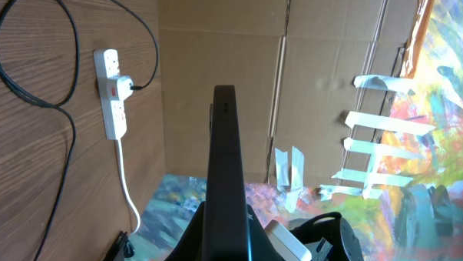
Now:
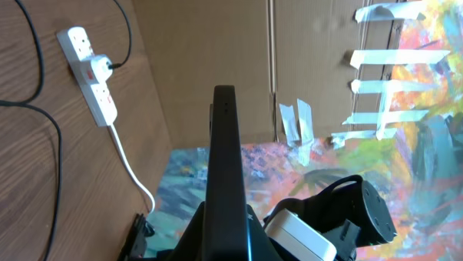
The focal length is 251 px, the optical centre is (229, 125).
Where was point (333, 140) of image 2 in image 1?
[321, 191]
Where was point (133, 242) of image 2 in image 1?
[112, 259]
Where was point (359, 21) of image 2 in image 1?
[357, 86]
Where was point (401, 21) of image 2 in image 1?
[394, 93]
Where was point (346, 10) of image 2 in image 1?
[347, 75]
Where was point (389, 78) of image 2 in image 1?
[379, 141]
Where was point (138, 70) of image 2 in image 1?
[151, 94]
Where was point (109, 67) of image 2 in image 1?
[131, 88]
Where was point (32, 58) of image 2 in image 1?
[70, 69]
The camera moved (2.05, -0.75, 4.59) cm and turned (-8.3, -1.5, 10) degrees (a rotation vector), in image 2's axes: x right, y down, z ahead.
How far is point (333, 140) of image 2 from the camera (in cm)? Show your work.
Same point in image 1: (321, 191)
Lens distortion: small
Corrected for the turn = (321, 191) rotated by (8.3, 1.5, -10) degrees = (333, 137)
Disparity in y = 137 - 140 = -3 px, too small to triangulate
Estimated depth ≈ 103.0 cm
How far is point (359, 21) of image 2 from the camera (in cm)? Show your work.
Same point in image 1: (357, 86)
Lens distortion: small
Corrected for the turn = (357, 86) rotated by (8.3, 1.5, -10) degrees = (358, 23)
Disparity in y = 23 - 21 = 2 px, too small to triangulate
Estimated depth ≈ 80.1 cm
